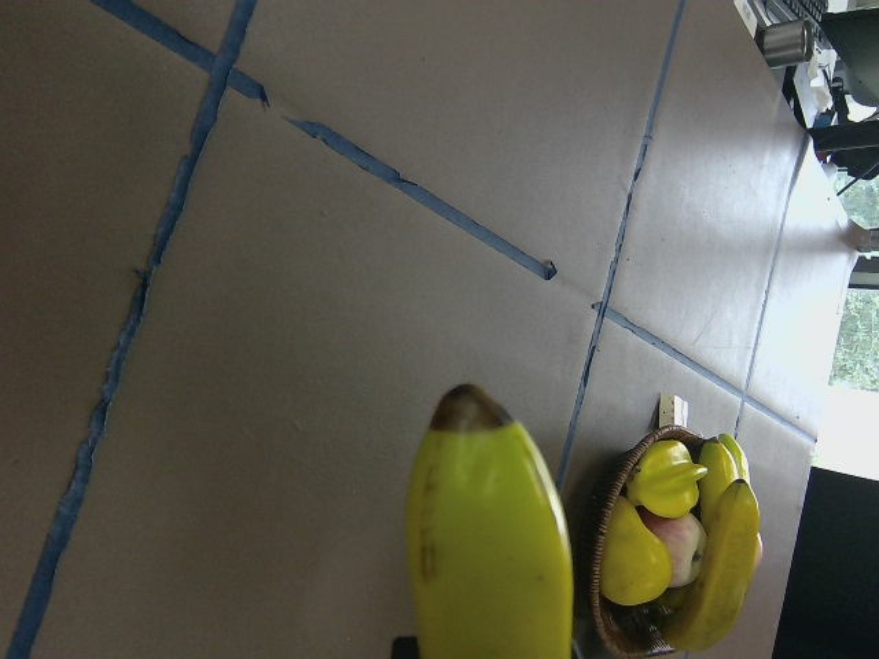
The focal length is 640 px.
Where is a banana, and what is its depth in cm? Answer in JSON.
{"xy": [486, 532], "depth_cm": 12.7}
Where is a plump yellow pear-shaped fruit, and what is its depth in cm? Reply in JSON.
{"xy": [636, 562], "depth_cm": 55.1}
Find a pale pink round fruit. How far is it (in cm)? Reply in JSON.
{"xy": [681, 534], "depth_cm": 60.2}
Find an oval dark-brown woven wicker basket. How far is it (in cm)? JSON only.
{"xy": [626, 630], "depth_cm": 61.7}
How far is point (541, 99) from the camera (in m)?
0.500
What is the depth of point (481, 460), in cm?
13.3
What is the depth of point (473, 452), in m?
0.134
